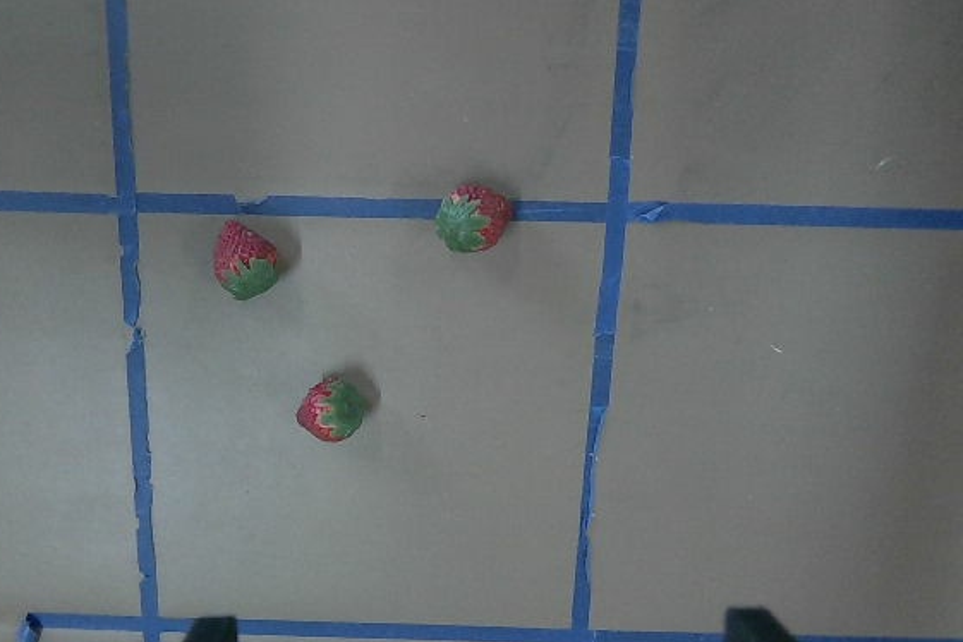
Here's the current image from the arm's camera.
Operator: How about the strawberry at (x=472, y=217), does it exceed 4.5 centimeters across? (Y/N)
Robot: N
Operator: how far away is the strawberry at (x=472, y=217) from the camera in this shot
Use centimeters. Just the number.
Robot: 36.3
